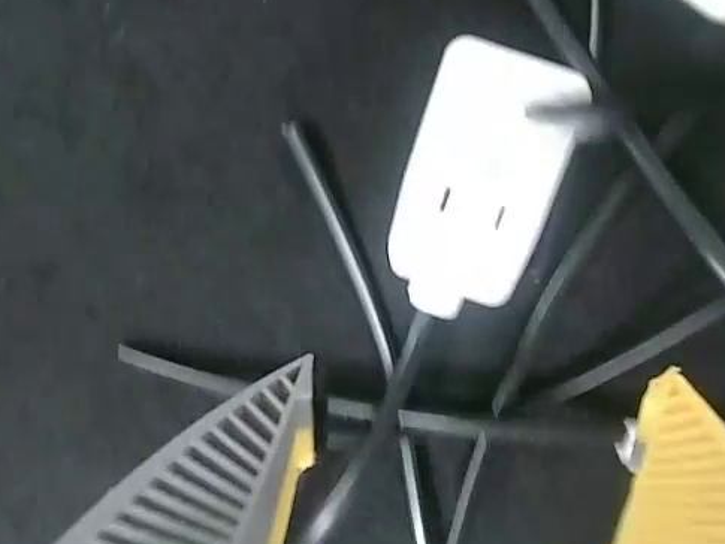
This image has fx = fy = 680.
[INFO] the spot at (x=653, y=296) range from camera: 16.0 cm.
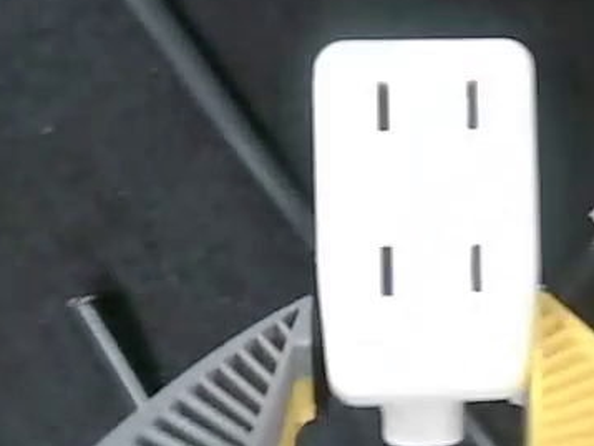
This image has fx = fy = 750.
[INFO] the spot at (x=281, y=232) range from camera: 12.6 cm.
